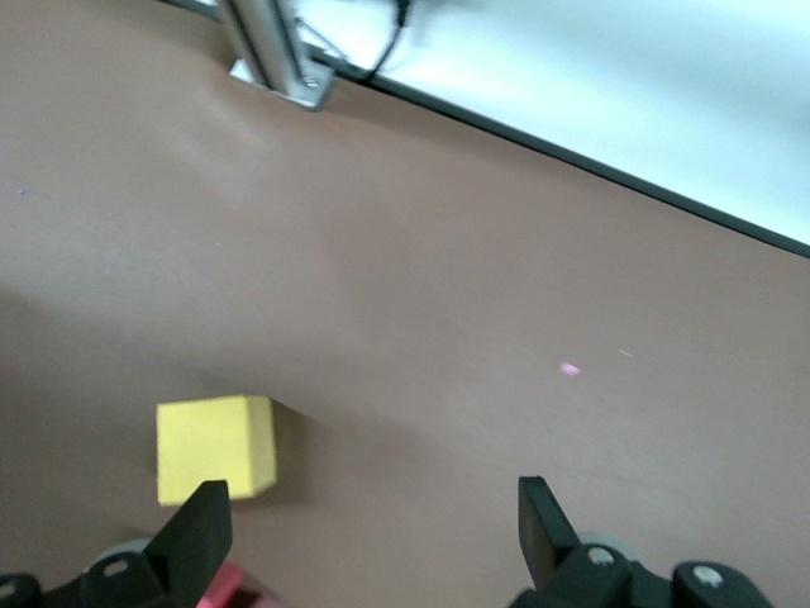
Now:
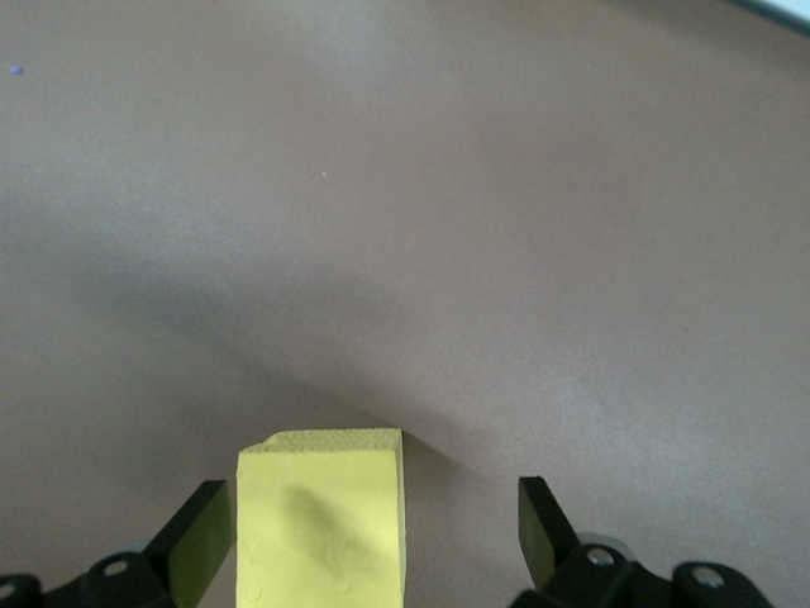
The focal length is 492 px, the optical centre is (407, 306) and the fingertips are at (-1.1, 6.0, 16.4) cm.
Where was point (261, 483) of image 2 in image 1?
[171, 421]
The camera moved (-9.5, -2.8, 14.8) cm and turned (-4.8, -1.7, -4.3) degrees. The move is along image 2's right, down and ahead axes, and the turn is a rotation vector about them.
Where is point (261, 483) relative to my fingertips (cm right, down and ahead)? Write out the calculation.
In image 1: (171, 421)
Lens distortion: small
Corrected for the turn = (171, 421) rotated by (4.8, 1.7, 4.3) degrees = (186, 360)
Shift in y = 360 - 483 = -123 px
Pixels from centre = 360 - 306 = 54 px
Depth = (focal length · move down - pixels from centre · move ahead) / shift = (492 · (-2.8) - 54 · 14.8) / (-123) = (-1377.6 - 799.2) / (-123) = -2176.8 / (-123) = 17.7 cm
Right of the camera = (x - centre x) · depth / focal length = (261 - 407) · 17.7 / 492 = -5.3 cm
Down from the camera = (y - centre y) · depth / focal length = (483 - 306) · 17.7 / 492 = 6.4 cm
Offset = (right, down, depth) - fingertips = (-5.3, 6.4, 17.7) - (-1.1, 6.0, 16.4) = (-4.2, 0.4, 1.3) cm
Is that point where the fingertips would close? maybe
